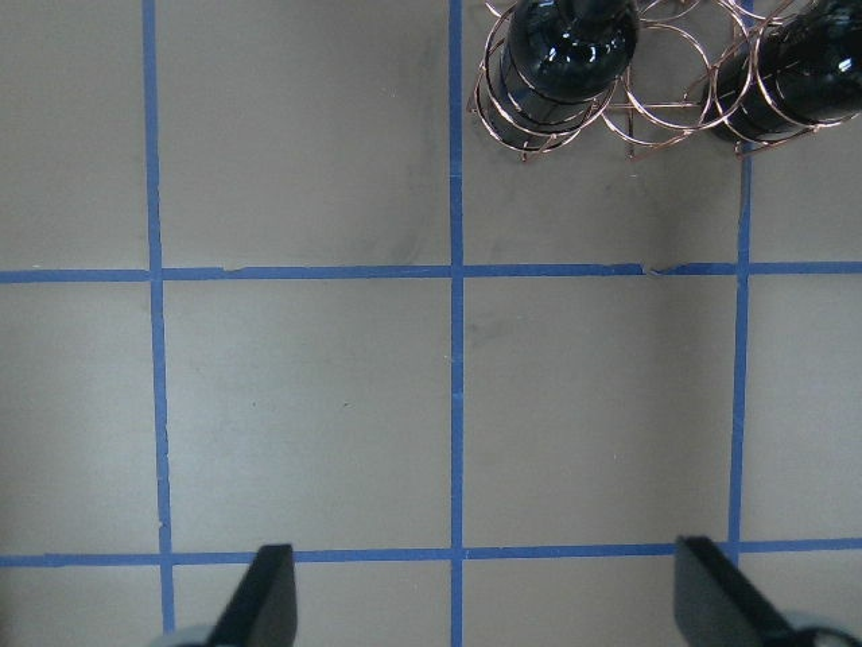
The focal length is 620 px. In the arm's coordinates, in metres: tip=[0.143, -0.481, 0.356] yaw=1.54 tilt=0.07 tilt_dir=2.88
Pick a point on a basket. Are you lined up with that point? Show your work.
Basket: pixel (648, 116)
Spot straight below the gripper: (442, 383)
Error right in the picture ≈ 0.154 m
Error up in the picture ≈ 0.204 m
Picture right, in the arm's axes = (cos(yaw), sin(yaw)) = (cos(1.54), sin(1.54)) = (0.031, 1.000)
Picture up, in the arm's axes = (-sin(yaw), cos(yaw)) = (-1.000, 0.031)
Move = error right × picture right + error up × picture up = 0.154 × (0.031, 1.000) + 0.204 × (-1.000, 0.031) = (-0.199, 0.160) m
New position = tip + move = (0.143, -0.481) + (-0.199, 0.160) = (-0.056, -0.321) m
Distance to move = √((-0.199)² + 0.160²) = 0.255 m
Lined up (within 0.02 m)? 0.255 ≥ 0.02, so no
